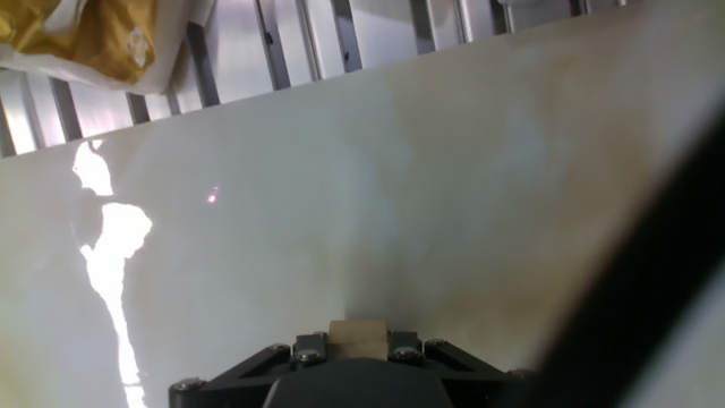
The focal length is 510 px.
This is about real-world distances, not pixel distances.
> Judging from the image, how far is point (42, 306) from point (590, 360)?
~311 millimeters
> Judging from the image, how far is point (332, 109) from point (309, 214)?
~59 millimeters
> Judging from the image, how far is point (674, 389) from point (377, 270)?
~178 millimeters
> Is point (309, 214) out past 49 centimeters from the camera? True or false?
false
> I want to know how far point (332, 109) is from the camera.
~274 millimeters
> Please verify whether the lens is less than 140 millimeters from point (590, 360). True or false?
false
